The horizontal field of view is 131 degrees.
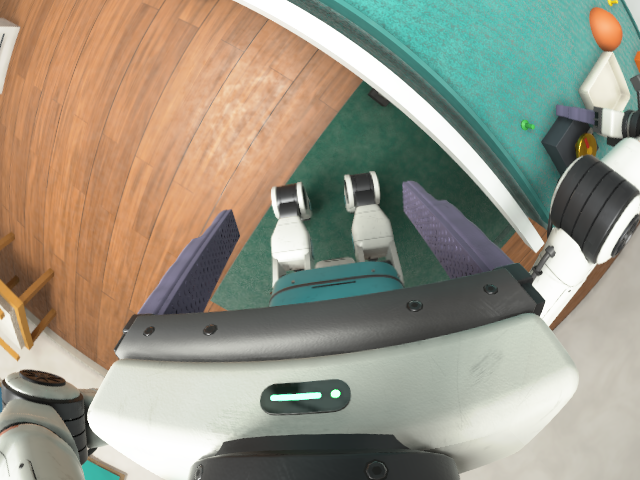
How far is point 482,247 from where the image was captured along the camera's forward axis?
106mm

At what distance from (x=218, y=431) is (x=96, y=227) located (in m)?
2.036

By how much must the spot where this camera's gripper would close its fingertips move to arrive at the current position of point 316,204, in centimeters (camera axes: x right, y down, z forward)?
(-1.6, -15.5, 118.7)

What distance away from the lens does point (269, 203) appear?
1410 millimetres

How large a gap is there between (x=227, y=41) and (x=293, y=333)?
140.3 centimetres

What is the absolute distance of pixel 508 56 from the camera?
361 mm

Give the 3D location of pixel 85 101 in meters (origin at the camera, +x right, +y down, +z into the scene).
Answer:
(-1.355, -0.800, 1.069)

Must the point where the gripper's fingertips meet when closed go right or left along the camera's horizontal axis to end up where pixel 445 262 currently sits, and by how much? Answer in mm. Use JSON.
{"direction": "right", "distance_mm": 65}

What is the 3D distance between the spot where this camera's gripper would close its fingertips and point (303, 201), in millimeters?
737

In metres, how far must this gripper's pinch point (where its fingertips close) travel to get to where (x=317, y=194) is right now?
1.179

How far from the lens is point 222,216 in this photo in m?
0.193

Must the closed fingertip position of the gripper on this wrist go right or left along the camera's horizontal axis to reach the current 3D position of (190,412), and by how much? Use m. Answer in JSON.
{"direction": "left", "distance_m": 0.028}

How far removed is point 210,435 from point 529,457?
3.061 metres

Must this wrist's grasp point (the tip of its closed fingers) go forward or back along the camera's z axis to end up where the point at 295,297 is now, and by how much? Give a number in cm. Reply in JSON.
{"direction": "forward", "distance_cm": 28.9}

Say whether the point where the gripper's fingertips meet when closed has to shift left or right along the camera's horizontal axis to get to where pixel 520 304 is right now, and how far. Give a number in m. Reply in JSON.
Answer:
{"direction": "right", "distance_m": 0.056}

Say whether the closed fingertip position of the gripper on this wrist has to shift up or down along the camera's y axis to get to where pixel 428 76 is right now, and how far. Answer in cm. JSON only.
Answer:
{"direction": "up", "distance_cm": 26.0}

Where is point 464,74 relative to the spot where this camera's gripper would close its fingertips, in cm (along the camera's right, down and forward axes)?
(25.6, -26.9, 18.1)

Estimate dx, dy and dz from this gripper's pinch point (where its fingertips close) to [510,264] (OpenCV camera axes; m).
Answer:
(0.075, 0.032, -0.117)

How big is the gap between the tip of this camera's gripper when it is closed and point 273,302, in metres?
0.349

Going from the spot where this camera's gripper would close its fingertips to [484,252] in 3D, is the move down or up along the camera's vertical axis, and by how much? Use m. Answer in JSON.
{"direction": "down", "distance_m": 0.028}
